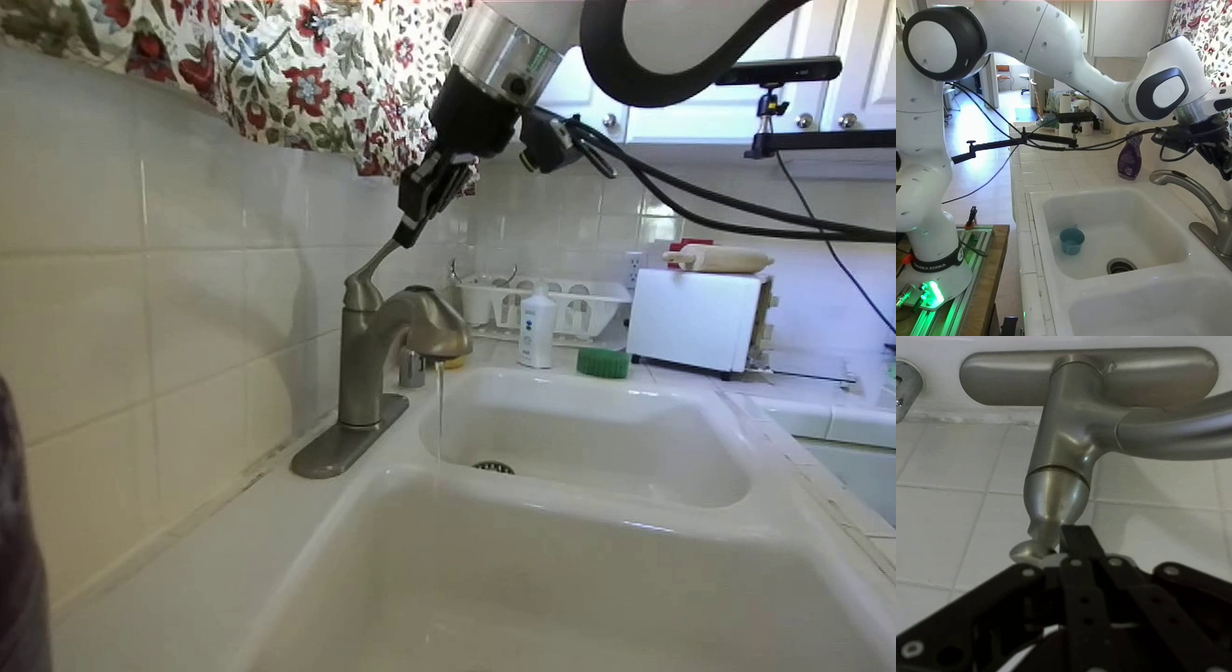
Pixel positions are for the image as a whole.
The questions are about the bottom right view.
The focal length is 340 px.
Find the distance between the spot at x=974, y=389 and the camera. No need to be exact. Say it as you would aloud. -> fifteen inches
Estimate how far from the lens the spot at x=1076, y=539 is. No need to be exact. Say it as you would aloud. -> six inches
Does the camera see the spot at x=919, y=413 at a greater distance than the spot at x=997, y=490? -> yes
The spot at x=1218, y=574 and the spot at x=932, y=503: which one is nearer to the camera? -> the spot at x=1218, y=574
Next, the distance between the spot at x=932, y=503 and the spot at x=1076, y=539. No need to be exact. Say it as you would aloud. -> nine inches
